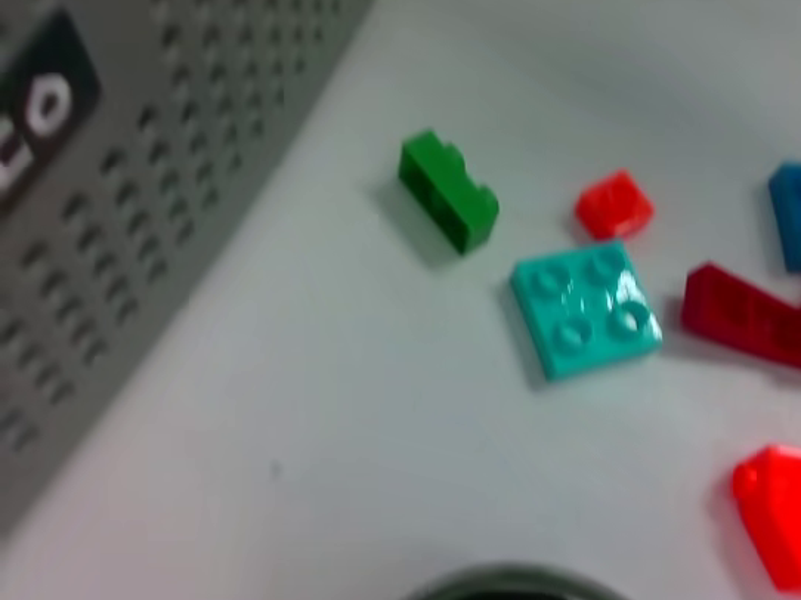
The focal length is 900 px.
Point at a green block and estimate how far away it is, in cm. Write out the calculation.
Pixel: (461, 207)
Edge pixels: (409, 140), (487, 237)
Apparent size = sqrt((487 - 409)^2 + (237 - 140)^2) = 124 px
Actual size ≈ 3.4 cm
Distance from the camera = focal length * actual size / apparent size = 900 * 3.4 / 124 = 24.7 cm
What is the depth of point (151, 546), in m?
0.207
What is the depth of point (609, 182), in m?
0.252
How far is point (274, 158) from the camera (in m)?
0.233
